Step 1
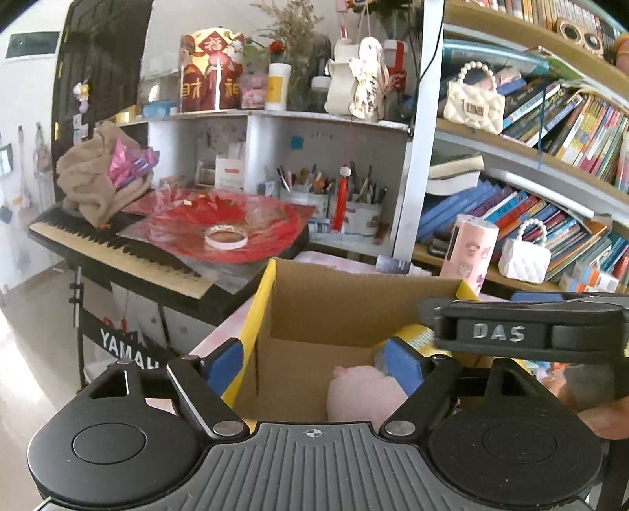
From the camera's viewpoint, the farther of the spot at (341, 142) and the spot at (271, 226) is the spot at (341, 142).
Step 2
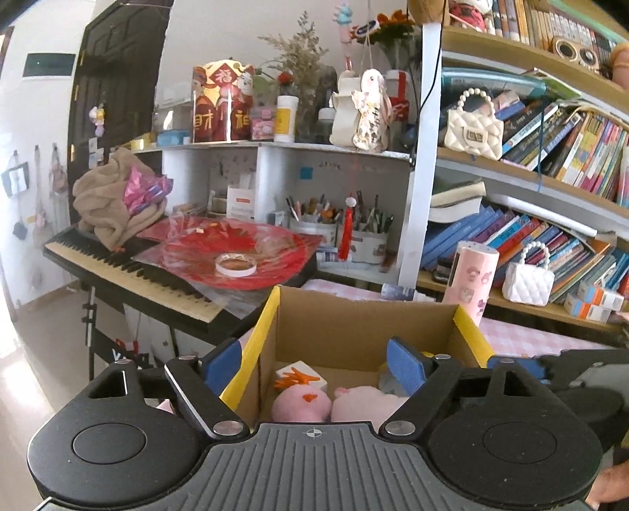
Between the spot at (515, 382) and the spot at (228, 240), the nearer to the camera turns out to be the spot at (515, 382).
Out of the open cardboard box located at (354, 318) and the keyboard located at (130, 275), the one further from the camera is the keyboard.
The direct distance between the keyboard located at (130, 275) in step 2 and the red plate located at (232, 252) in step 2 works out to 25.3 cm.
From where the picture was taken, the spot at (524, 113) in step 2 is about 46.1 cm away.
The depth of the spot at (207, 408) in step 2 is 6.7 cm.
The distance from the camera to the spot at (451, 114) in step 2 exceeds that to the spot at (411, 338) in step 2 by 12.4 cm.
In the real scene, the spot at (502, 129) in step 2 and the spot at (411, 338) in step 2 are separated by 45.5 cm, point to point.
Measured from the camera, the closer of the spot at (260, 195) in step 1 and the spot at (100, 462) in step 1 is the spot at (100, 462) in step 1.
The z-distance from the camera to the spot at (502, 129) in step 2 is 44.9 cm.
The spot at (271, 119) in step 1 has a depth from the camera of 73.2 cm.
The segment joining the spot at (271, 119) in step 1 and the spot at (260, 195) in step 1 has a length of 22.0 cm.
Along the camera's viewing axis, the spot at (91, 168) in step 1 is 67.9 cm out.
